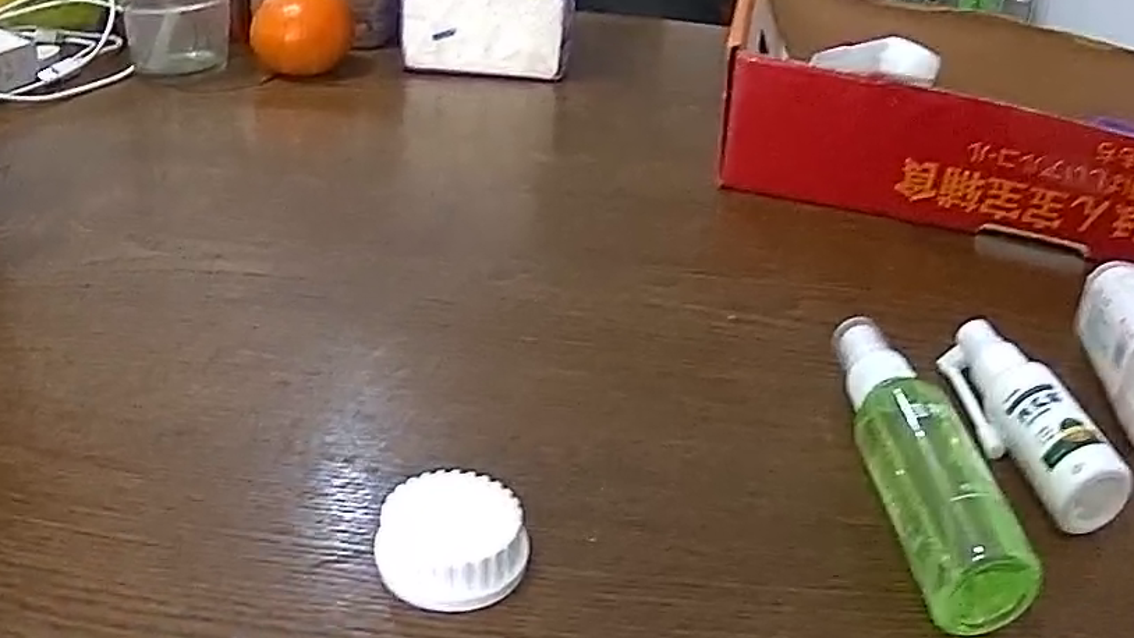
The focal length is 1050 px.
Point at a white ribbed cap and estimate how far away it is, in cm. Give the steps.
Position in the image: (452, 548)
Edge pixels: (375, 541), (528, 541)
Span in pixels = 528 - 375 = 153 px
True span ~ 4.0 cm
Distance from the camera = focal length * true span / span in pixels = 1050 * 4.0 / 153 = 27.5 cm
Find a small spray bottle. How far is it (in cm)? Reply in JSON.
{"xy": [978, 573], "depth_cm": 25.2}
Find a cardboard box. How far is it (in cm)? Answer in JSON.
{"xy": [1017, 145], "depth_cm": 44.1}
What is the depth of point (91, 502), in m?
0.29
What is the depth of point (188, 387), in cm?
34.2
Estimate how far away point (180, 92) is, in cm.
58.3
